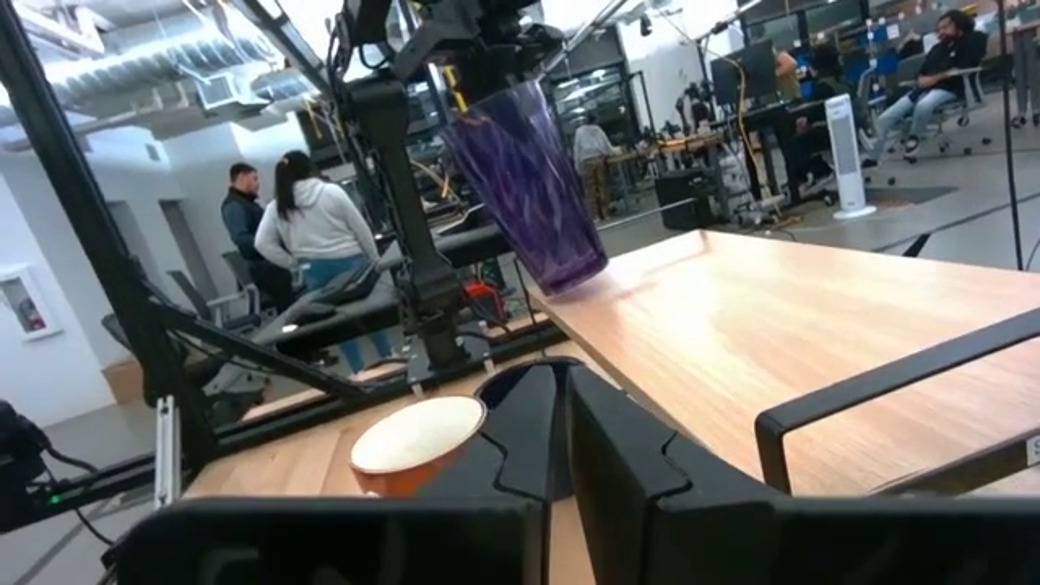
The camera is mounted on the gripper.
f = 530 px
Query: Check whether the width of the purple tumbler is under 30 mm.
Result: No.
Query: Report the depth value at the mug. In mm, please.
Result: 339 mm.
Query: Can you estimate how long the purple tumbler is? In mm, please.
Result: 171 mm.
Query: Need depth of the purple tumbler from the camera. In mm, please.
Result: 432 mm.
